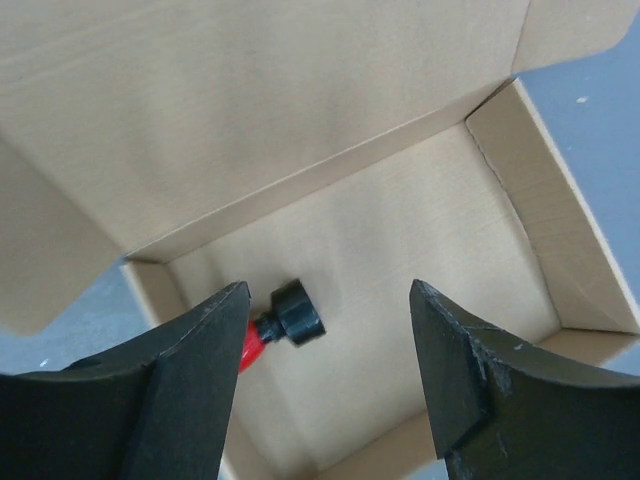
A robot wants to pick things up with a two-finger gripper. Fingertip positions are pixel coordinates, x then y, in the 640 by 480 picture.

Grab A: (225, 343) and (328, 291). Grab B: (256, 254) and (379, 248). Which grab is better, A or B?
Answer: A

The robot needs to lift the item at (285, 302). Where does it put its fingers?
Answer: [[220, 326], [347, 308]]

